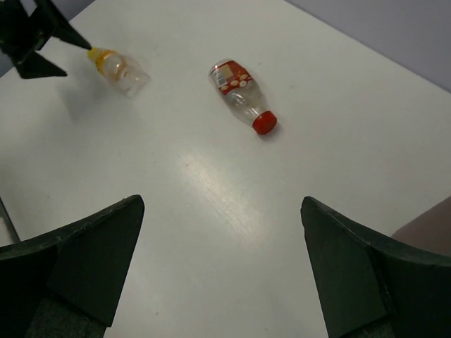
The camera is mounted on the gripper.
Input: Which would be less likely to stick out past the edges of a small coaster if placed on it, the red-capped bottle at column 237, row 86 or the red cap at column 265, row 122?
1. the red cap
2. the red-capped bottle
Output: 1
Input: Is it a mistake to try to cover the red-capped bottle at column 237, row 86 with a cloth cut exactly to the outline of the red cap at column 265, row 122?
1. no
2. yes
Output: 2
